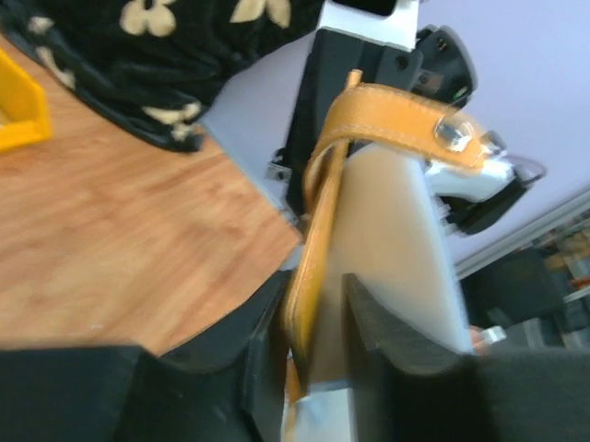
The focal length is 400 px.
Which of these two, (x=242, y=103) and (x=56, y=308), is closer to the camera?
(x=56, y=308)

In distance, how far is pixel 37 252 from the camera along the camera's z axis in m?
0.490

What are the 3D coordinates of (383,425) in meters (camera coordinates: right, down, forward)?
(0.015, 0.034, 0.066)

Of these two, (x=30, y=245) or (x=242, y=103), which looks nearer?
(x=30, y=245)

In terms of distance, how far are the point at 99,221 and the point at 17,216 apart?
0.097 meters

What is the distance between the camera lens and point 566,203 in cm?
76.7

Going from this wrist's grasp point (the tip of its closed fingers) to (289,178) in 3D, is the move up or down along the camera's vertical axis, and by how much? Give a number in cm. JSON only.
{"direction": "up", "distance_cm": 4.6}

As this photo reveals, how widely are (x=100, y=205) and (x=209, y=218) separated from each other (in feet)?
0.639

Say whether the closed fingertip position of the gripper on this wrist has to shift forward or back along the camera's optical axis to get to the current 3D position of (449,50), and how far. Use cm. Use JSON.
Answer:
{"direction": "forward", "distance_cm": 13.2}

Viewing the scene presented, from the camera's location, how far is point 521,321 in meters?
2.285

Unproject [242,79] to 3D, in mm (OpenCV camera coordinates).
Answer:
(-114, -312, 886)

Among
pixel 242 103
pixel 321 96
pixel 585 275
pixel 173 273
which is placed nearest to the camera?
pixel 321 96

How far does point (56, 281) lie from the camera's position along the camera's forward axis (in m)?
0.486

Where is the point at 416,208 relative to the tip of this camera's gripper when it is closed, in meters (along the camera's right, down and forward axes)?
(0.035, -0.024, -0.013)

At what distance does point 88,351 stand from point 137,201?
2.133 ft

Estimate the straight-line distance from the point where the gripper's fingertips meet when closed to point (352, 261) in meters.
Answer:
0.020

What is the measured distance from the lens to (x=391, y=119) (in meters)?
0.124

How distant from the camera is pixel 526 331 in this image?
14.455 feet

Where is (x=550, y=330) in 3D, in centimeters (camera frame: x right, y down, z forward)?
(292.3, 124.8, 435.9)

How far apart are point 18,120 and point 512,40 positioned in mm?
794

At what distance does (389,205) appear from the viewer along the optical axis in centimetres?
14.0

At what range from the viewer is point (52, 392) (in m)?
0.032

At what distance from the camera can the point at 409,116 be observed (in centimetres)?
12.3

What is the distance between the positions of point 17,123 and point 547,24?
82.8 centimetres

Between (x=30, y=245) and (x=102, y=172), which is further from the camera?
(x=102, y=172)

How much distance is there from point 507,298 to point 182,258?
7.737 feet

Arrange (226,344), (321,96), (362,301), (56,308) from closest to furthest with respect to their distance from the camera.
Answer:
1. (226,344)
2. (362,301)
3. (321,96)
4. (56,308)
